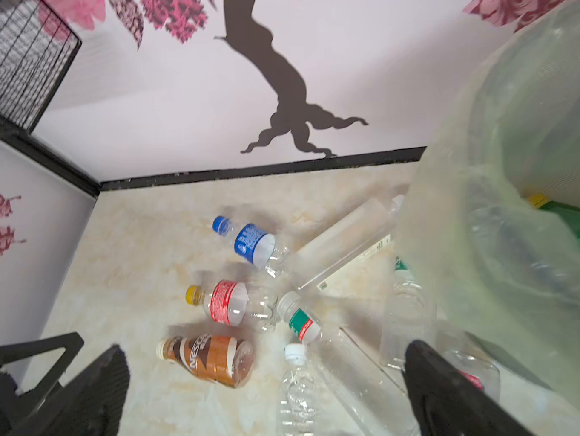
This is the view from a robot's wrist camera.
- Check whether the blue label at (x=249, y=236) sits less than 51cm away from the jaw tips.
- yes
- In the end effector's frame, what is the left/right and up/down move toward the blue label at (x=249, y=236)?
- 2.0cm to the left, 18.0cm down
